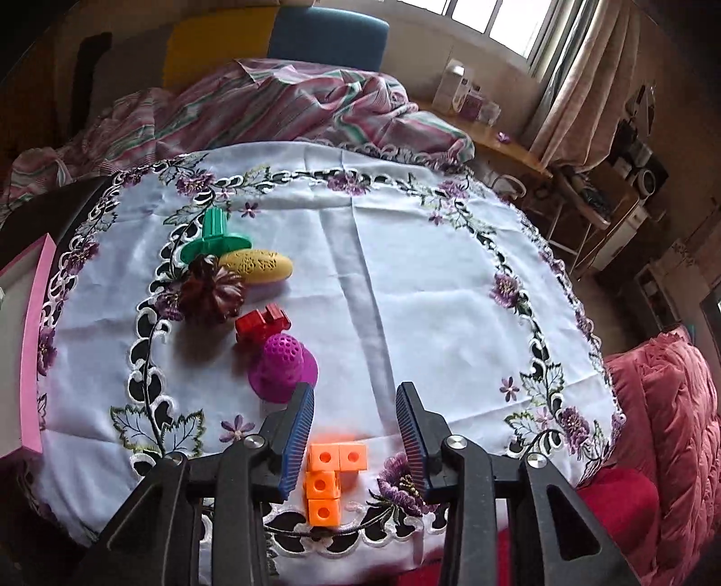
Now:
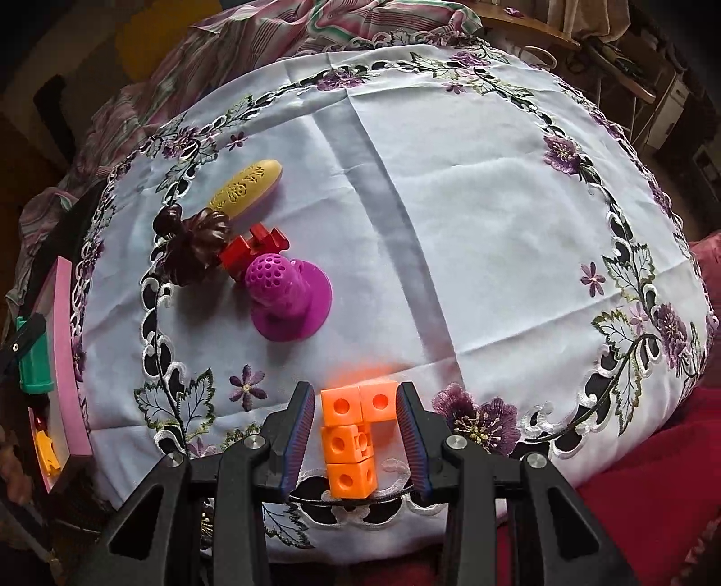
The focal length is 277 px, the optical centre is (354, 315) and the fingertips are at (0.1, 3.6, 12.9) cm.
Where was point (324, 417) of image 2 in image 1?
[311, 464]
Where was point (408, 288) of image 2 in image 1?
[375, 381]
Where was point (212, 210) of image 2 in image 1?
[228, 268]
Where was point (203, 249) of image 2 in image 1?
[224, 301]
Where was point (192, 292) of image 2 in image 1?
[190, 336]
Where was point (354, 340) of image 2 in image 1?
[333, 411]
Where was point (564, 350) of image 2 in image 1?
[481, 437]
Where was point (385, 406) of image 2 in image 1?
[356, 460]
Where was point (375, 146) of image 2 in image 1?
[366, 261]
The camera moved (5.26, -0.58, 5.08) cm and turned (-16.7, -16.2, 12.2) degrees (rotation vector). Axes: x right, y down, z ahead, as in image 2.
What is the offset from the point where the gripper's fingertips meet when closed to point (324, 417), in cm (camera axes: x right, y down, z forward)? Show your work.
Same point in image 1: (311, 464)
Lens distortion: large, but it mostly cancels out here
Corrected for the turn = (311, 464) rotated by (16.7, 16.2, -12.2) degrees = (412, 370)
Shift in x = 412 - 324 = 88 px
Pixels from centre = 412 - 354 = 58 px
Depth = (focal length * move right - pixels from centre * move ahead) / shift = (277 * 5.26 - 58 * 5.08) / 88 = (1457.02 - 294.64) / 88 = 1162.38 / 88 = 13.2 cm
Right of the camera ≈ -1.5 cm
Down from the camera ≈ 5.1 cm
From the fingertips = (right, down, depth) - fingertips = (-1.5, 5.1, 13.2) - (0.1, 3.6, 12.9) = (-1.6, 1.5, 0.3) cm
Between the fingers? maybe
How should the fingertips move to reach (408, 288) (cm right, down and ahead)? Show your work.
Same point in image 1: (375, 381)
Lens distortion: small
Corrected for the turn = (375, 381) rotated by (16.7, 16.2, -12.2) degrees = (462, 286)
Shift in x = 462 - 408 = 54 px
Pixels from centre = 462 - 354 = 108 px
Depth = (focal length * move right - pixels from centre * move ahead) / shift = (277 * 5.26 - 108 * 5.08) / 54 = (1457.02 - 548.64) / 54 = 908.38 / 54 = 16.8 cm
Right of the camera = (x - centre x) * depth / focal length = (408 - 354) * 16.8 / 277 = 3.3 cm
Down from the camera = (y - centre y) * depth / focal length = (288 - 315) * 16.8 / 277 = -1.6 cm
From the fingertips = (right, down, depth) - fingertips = (3.3, -1.6, 16.8) - (0.1, 3.6, 12.9) = (3.2, -5.2, 3.9) cm
Between the fingers? no
